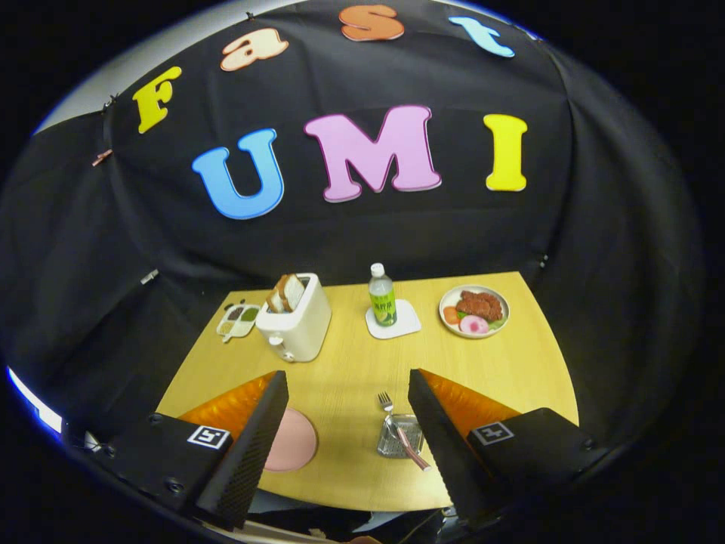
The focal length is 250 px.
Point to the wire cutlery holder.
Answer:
[392, 443]

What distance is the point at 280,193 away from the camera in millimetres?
719

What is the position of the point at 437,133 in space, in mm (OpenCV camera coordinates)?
(218, -452, 576)

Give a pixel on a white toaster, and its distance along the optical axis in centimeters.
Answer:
(299, 321), 54.3 centimeters

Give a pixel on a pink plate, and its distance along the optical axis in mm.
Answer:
(294,443), 388 mm

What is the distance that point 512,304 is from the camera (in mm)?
639

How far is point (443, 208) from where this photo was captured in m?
0.728

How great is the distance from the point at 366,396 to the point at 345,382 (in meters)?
0.069

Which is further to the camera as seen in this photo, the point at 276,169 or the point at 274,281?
the point at 274,281

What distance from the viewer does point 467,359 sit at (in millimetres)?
522

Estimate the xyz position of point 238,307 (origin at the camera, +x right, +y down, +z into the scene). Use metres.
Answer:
(-0.486, 0.158, 0.875)

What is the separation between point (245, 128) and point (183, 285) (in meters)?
0.888

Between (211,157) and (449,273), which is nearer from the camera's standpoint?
(211,157)

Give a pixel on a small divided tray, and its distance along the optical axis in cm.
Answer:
(236, 316), 82.5 cm

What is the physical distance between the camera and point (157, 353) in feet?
2.738

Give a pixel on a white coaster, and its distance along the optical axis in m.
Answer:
(395, 321), 0.662 m

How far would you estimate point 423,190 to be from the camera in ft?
2.286

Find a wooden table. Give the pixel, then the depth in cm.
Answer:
(351, 362), 58.9 cm

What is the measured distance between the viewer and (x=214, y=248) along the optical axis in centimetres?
86.9

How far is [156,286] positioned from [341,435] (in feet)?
3.729

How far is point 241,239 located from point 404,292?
62.9 cm

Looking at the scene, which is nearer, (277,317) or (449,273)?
(277,317)

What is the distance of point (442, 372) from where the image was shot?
505mm
